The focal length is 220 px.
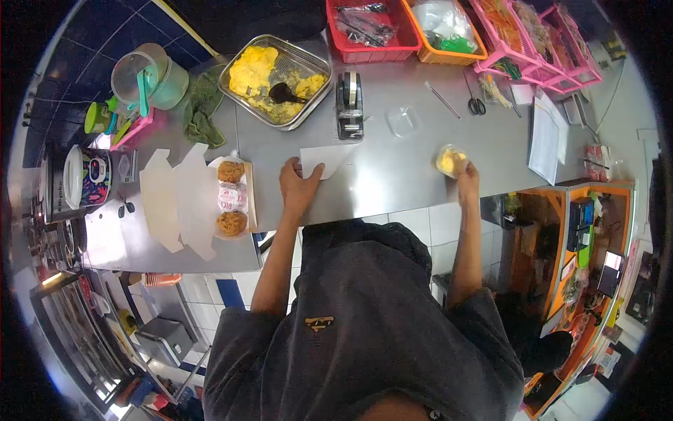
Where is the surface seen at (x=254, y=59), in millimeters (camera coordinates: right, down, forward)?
(-229, -414, 458)

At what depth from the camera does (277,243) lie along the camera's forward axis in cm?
40.1

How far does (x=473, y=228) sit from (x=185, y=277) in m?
1.959

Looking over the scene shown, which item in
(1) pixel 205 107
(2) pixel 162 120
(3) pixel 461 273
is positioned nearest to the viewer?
(3) pixel 461 273

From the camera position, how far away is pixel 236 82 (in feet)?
1.523

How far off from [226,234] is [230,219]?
0.129 feet

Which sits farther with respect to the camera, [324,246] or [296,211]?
[324,246]

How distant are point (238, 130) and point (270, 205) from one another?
0.229m

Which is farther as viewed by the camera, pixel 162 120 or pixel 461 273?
pixel 162 120

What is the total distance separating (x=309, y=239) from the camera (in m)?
0.637

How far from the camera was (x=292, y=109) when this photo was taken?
1.595ft

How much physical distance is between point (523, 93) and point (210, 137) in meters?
1.070

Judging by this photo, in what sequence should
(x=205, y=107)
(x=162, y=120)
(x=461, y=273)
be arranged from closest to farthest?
1. (x=461, y=273)
2. (x=205, y=107)
3. (x=162, y=120)

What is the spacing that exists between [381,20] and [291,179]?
0.560 m

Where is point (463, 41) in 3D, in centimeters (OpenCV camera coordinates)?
(34.7, -46.1, 38.0)

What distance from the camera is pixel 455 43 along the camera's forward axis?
38.4 centimetres

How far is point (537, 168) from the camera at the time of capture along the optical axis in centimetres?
49.3

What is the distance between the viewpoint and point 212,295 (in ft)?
4.774

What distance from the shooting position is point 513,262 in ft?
3.808

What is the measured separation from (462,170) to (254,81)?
1.933 feet

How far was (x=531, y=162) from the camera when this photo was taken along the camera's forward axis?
0.505 meters

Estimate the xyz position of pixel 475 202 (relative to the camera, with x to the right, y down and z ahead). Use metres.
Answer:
(0.317, -0.015, 0.426)
